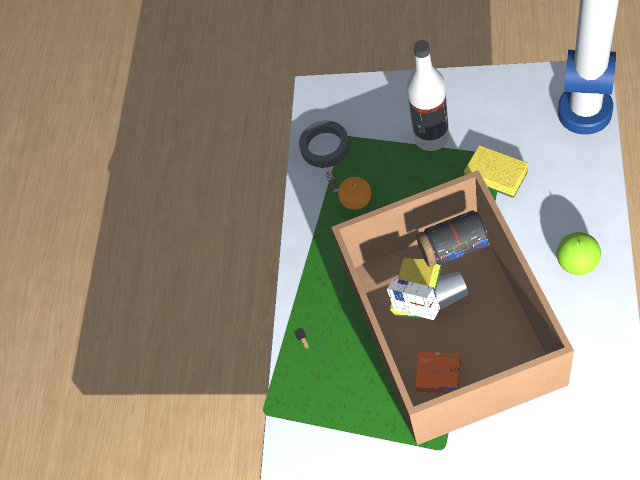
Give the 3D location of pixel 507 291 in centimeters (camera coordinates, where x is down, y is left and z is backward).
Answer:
(10.1, -36.6, -191.2)

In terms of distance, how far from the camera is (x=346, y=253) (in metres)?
1.820

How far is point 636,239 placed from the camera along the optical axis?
107.04 inches

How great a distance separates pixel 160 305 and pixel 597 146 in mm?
1386

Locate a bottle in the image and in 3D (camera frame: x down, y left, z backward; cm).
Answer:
(427, 101), at (-27.6, -21.4, -194.7)

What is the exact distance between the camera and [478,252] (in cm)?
196.3

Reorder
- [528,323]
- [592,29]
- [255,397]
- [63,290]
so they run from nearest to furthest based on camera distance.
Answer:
[592,29] < [528,323] < [255,397] < [63,290]

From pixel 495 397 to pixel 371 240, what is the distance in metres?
0.399

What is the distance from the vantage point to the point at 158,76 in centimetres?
328.6

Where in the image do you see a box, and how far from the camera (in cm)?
(437, 372), 182.9 cm

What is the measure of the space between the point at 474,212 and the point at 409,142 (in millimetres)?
361

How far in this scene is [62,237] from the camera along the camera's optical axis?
303.6 cm

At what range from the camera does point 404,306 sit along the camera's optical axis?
180.0cm

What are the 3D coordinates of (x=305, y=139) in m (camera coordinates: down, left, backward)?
(-0.220, 0.032, -2.139)

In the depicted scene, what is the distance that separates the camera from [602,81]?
191.9 cm

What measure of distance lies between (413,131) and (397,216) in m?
0.280

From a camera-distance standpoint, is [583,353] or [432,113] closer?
[583,353]

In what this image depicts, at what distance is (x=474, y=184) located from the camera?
1877 mm

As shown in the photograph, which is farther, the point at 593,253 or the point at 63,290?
the point at 63,290
